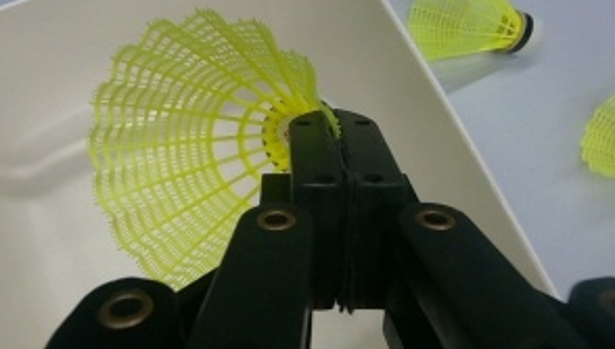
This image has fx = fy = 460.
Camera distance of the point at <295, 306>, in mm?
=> Its depth is about 60 mm.
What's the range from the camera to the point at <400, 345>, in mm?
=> It's roughly 80 mm from the lens.
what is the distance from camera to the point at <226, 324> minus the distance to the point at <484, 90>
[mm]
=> My estimate is -238 mm.
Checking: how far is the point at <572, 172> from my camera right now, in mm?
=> About 287 mm from the camera.
